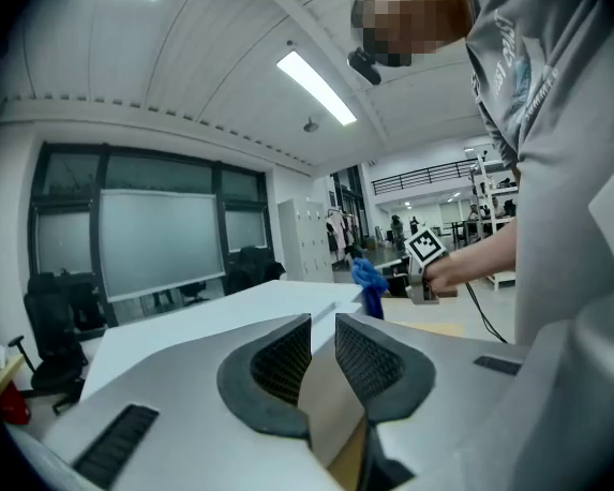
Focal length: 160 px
[request] What is the depth value of the surface at (222, 103) (cm)? A rough figure will do.
[reply] The distance from the camera to the surface at (222, 103) is 149 centimeters.
[request] What is the depth value of the surface at (416, 285) (cm)? A rough figure will do.
[reply] The distance from the camera to the surface at (416, 285) is 31 centimeters.
[request] What is the depth value of the surface at (373, 110) (cm)? A rough figure will do.
[reply] The distance from the camera to the surface at (373, 110) is 169 centimeters.
[request] What is the depth value of the surface at (334, 151) (cm)? A rough figure will do.
[reply] The distance from the camera to the surface at (334, 151) is 308 centimeters.
[request] What is the depth value of the surface at (447, 309) (cm)? A rough figure will do.
[reply] The distance from the camera to the surface at (447, 309) is 162 centimeters.
